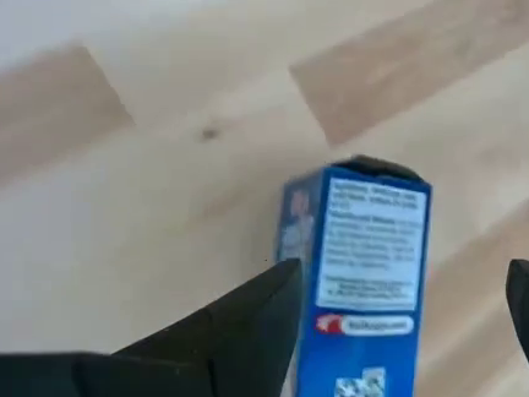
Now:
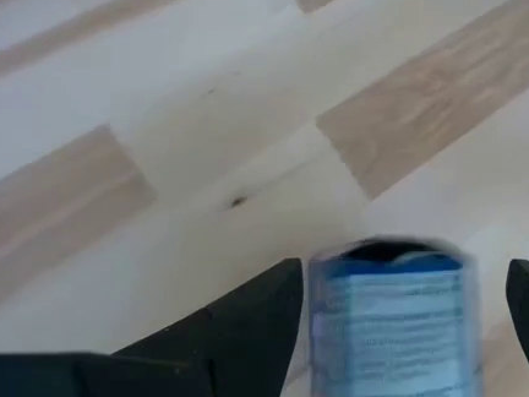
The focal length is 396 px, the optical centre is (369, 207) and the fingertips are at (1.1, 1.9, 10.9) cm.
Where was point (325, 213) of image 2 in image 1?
[291, 153]
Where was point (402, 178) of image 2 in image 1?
[362, 131]
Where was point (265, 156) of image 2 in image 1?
[240, 94]
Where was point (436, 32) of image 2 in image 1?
[408, 2]
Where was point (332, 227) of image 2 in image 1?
[300, 162]
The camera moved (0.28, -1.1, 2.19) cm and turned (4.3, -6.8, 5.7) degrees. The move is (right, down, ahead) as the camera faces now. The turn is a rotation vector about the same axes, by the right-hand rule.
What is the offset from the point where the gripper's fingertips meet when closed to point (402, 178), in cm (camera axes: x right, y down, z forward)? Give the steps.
In image 1: (362, 131)
Lens distortion: small
Corrected for the turn = (362, 131) rotated by (-4.3, 6.8, -5.7) degrees = (403, 160)
Parallax in y = 160 - 178 = -18 px
Pixels from centre = 160 - 207 = -47 px
Depth = (focal length × move down - pixels from centre × move ahead) / parallax = (396 × (-1.1) - (-47) × 2.19) / (-18) = (-435.6 - (-102.93)) / (-18) = -332.67 / (-18) = 18.5 cm
Right of the camera = (x - centre x) × depth / focal length = (402 - 369) × 18.5 / 396 = 1.5 cm
Down from the camera = (y - centre y) × depth / focal length = (178 - 207) × 18.5 / 396 = -1.4 cm
From the fingertips = (right, down, depth) - fingertips = (1.5, -1.4, 18.5) - (1.1, 1.9, 10.9) = (0.4, -3.3, 7.6) cm
If I closed now, would that point be between the fingertips? no
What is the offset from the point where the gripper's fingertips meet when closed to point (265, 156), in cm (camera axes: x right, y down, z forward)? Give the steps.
In image 1: (240, 94)
Lens distortion: small
Corrected for the turn = (240, 94) rotated by (-4.3, 6.8, -5.7) degrees = (283, 139)
Parallax in x = 283 - 265 = 18 px
Pixels from centre = 283 - 369 = -86 px
Depth = (focal length × move right - pixels from centre × move ahead) / parallax = (396 × 0.28 - (-86) × 2.19) / 18 = (110.88 - (-188.34)) / 18 = 299.22 / 18 = 16.6 cm
Right of the camera = (x - centre x) × depth / focal length = (265 - 369) × 16.6 / 396 = -4.4 cm
Down from the camera = (y - centre y) × depth / focal length = (156 - 207) × 16.6 / 396 = -2.1 cm
From the fingertips = (right, down, depth) - fingertips = (-4.4, -2.1, 16.6) - (1.1, 1.9, 10.9) = (-5.5, -4.0, 5.7) cm
If I closed now, would that point be between the fingertips? no
